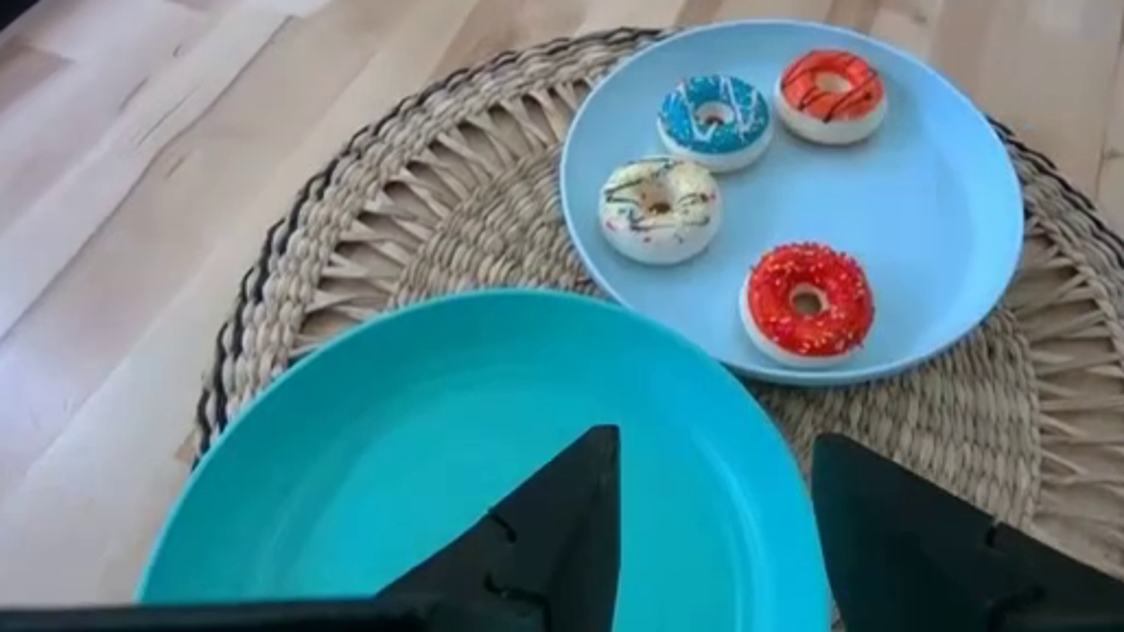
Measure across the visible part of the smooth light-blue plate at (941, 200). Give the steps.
True size ~ 19.0 cm
Opposite edges: (601, 83), (989, 308)
Size in pixels = sqrt((989 - 601)**2 + (308 - 83)**2) = 449 px
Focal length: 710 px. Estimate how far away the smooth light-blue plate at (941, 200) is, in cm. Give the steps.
Distance from the camera = focal length * true size / size in pixels = 710 * 19.0 / 449 = 30.0 cm
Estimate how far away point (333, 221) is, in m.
0.30
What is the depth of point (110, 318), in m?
0.28
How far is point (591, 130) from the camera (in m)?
0.31
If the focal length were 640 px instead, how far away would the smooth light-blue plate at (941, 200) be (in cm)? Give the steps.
Distance from the camera = focal length * true size / size in pixels = 640 * 19.0 / 449 = 27.1 cm
